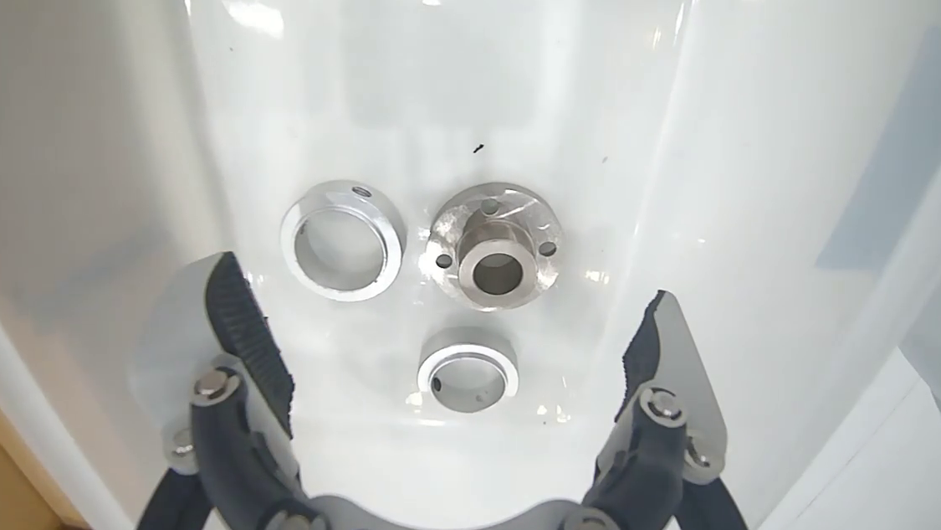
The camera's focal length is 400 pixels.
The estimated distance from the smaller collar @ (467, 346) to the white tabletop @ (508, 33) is 5 inches.
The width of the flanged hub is 2 inches.
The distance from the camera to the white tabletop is 5 inches.
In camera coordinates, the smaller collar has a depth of 7 inches.
